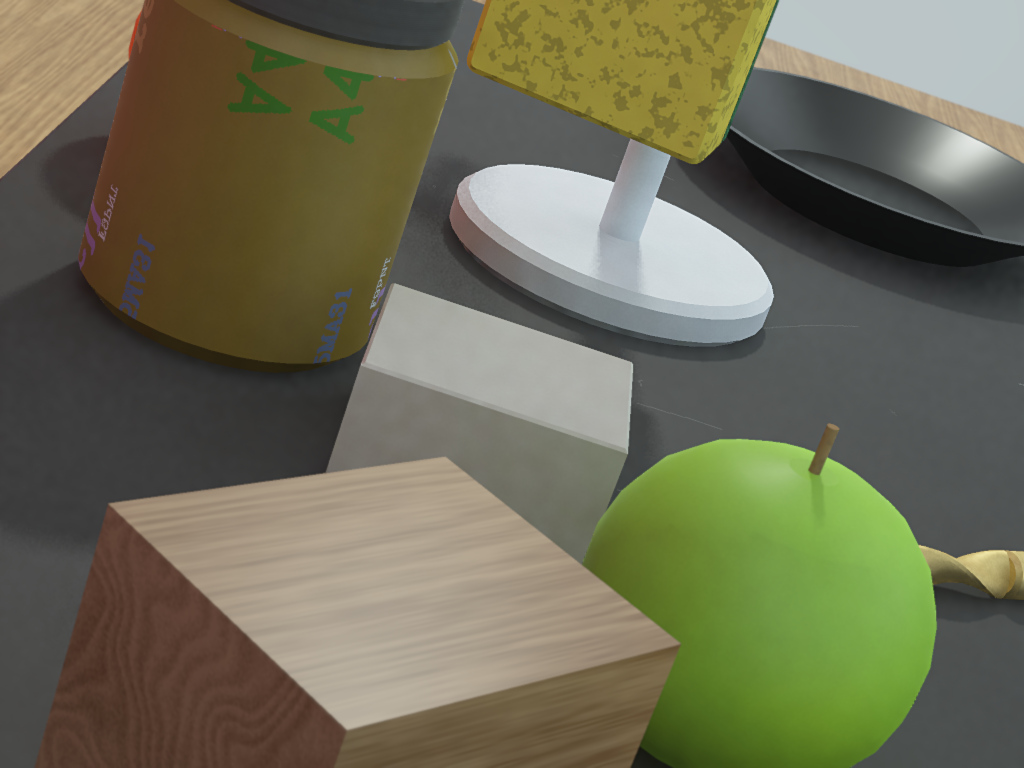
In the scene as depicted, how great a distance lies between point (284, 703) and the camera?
0.32 metres

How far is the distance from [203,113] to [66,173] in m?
0.12

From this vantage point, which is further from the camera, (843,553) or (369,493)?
(843,553)

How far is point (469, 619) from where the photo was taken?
13.76 inches

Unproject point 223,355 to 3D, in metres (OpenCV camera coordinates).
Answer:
(-0.071, -0.007, 0.528)

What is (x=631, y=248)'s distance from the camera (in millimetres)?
672

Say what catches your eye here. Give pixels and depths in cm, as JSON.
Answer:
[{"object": "box", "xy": [492, 411], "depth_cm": 48.4}]

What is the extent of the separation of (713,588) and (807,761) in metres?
0.04

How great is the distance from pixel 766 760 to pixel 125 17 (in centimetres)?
339.4

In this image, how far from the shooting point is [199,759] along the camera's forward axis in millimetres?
334

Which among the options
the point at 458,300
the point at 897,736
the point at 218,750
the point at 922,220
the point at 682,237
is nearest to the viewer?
the point at 218,750

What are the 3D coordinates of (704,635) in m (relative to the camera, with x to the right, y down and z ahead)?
(0.036, 0.047, 0.398)

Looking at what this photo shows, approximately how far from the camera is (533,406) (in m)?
0.49

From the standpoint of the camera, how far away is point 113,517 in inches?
13.59

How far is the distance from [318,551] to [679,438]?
0.803 ft

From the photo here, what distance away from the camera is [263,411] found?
0.52m

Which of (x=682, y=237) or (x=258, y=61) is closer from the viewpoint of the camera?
(x=258, y=61)

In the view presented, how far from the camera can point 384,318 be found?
0.51 metres
